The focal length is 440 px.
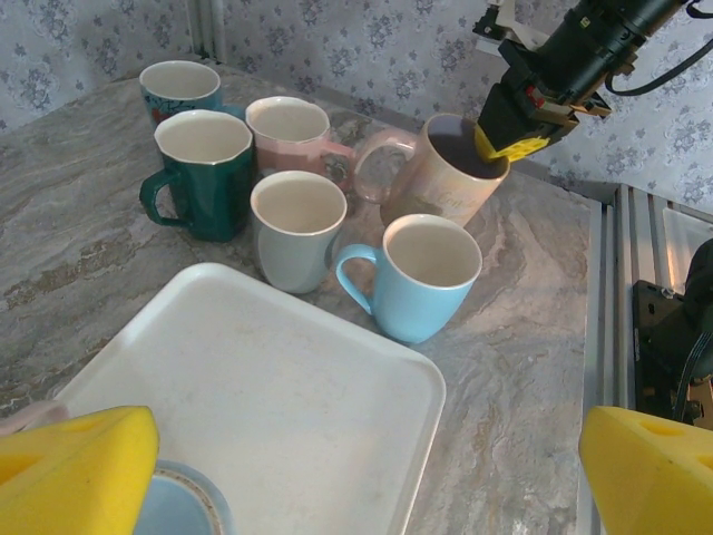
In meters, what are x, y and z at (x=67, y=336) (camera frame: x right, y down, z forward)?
(-0.250, 0.058, 0.367)

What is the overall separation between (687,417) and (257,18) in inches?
31.22

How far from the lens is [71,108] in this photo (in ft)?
1.87

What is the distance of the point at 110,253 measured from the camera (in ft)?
1.41

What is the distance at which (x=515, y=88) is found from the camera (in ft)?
1.11

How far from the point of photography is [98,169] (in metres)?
0.50

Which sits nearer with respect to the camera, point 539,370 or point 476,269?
point 476,269

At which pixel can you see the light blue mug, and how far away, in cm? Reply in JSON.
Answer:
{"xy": [185, 503], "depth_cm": 22.7}

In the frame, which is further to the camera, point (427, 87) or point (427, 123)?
point (427, 87)

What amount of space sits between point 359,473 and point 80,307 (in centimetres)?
28.2

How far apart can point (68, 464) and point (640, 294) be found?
0.57 meters

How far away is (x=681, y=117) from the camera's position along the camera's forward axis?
580 mm

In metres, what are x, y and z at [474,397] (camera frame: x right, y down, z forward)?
(0.100, 0.116, 0.391)

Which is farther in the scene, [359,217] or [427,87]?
[427,87]

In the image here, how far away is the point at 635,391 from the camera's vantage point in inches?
16.65

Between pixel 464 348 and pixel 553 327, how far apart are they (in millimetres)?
110

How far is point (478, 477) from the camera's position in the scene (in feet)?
1.13

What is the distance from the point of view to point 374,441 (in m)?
0.35
